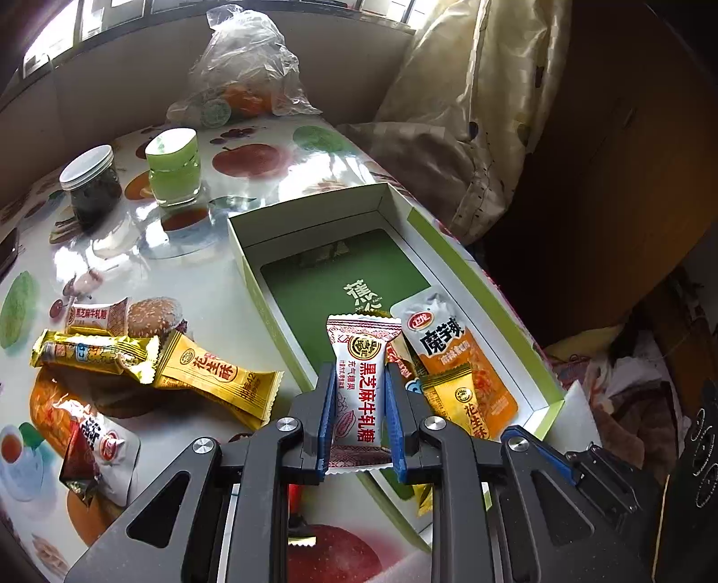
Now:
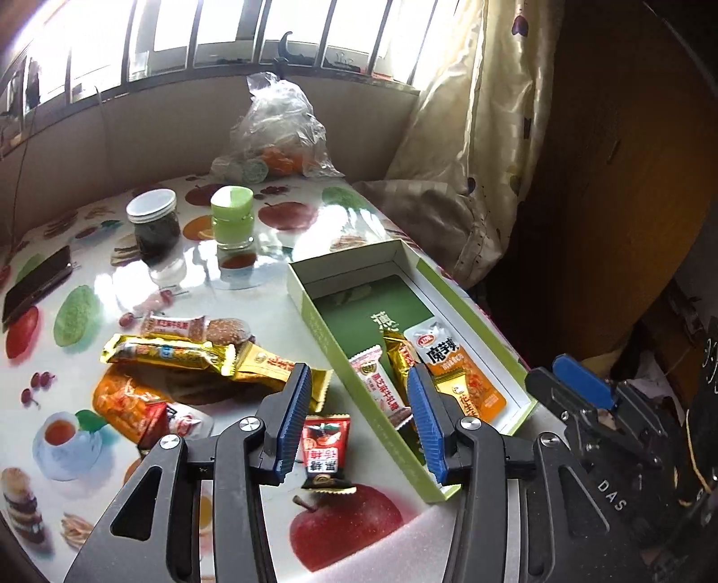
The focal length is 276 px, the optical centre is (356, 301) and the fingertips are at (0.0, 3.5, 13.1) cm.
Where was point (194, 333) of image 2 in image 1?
[113, 324]
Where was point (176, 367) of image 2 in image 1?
[95, 371]
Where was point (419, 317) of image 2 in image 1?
[411, 288]
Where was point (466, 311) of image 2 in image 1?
[475, 281]
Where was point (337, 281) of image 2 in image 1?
[302, 238]
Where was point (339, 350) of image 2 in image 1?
[291, 341]
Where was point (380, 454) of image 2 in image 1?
[349, 487]
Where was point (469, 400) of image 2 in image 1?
[476, 409]
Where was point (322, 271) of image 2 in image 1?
[280, 225]
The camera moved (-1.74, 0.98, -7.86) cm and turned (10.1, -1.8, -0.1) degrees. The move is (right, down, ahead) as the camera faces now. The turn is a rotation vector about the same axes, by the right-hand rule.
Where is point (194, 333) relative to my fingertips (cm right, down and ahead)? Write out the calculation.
In image 1: (113, 324)
Lens distortion: too large to triangulate
Estimated depth ≈ 21.1 cm
Right of the camera ≈ -14.2 cm
Down from the camera ≈ 2.9 cm
Offset = (right, down, depth) - fingertips = (-14.2, 2.9, 21.1) - (0.0, 3.5, 13.1) = (-14.2, -0.6, 8.0) cm
Between the fingers? no
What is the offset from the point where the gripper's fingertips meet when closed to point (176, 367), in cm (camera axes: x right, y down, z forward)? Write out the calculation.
In image 1: (95, 371)
Lens distortion: too large to triangulate
Estimated depth ≈ 18.8 cm
Right of the camera ≈ -14.9 cm
Down from the camera ≈ 5.5 cm
Offset = (right, down, depth) - fingertips = (-14.9, 5.5, 18.8) - (0.0, 3.5, 13.1) = (-14.9, 2.0, 5.7) cm
Between the fingers? no
